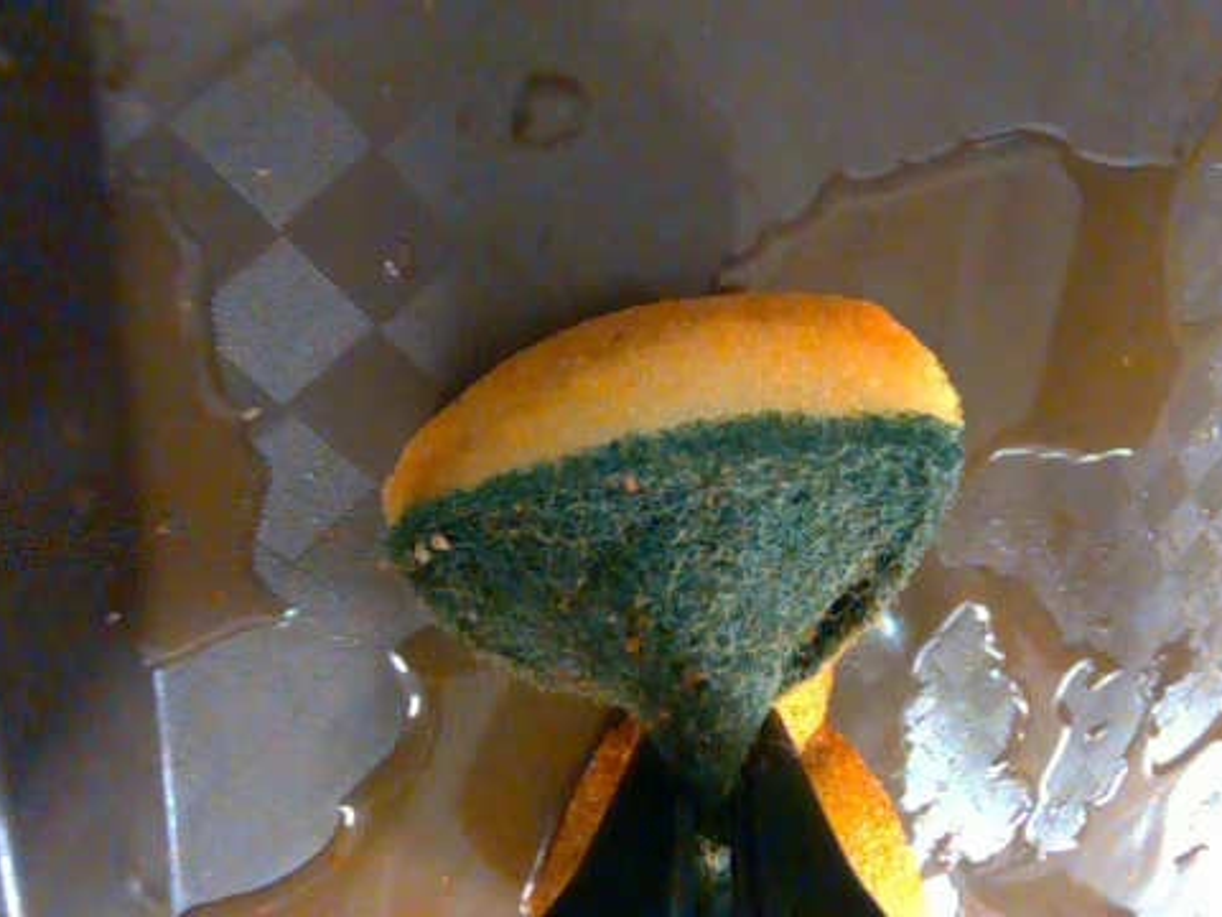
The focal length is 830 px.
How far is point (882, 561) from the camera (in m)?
0.085
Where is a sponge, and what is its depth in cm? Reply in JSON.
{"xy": [665, 497], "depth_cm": 7.4}
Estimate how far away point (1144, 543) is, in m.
0.166
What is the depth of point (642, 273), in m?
0.100
